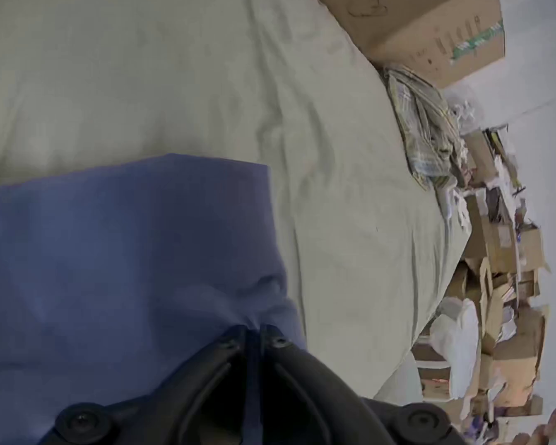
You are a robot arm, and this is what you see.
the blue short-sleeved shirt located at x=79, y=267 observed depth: 8.6 cm
